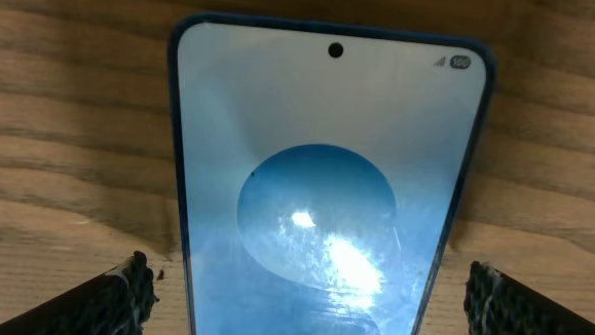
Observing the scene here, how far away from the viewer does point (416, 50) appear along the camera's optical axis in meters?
0.077

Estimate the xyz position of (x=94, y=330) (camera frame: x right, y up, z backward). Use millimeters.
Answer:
(-46, -37, -78)

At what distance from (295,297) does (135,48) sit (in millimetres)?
82

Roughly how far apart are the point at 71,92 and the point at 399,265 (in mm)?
101

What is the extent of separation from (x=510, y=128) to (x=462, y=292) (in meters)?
0.059

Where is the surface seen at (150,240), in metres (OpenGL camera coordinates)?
(-0.046, -0.023, -0.105)

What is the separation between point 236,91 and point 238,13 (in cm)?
1.8

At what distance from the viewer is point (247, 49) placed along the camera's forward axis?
0.076 metres

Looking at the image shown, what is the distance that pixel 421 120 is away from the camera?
0.083 m

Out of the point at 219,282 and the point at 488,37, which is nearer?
the point at 488,37

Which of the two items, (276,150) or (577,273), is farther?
(577,273)

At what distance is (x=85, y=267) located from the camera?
110 mm

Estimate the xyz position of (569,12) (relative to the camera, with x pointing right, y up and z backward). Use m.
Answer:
(0.066, 0.037, -0.077)

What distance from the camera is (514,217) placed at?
0.328 feet

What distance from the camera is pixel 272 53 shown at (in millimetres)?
77

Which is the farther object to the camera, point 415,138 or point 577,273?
point 577,273

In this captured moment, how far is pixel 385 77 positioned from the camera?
0.258 ft

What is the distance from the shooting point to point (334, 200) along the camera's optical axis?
0.296 ft

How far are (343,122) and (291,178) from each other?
0.020 metres

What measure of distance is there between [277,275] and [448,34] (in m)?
0.081

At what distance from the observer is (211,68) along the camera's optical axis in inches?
3.04
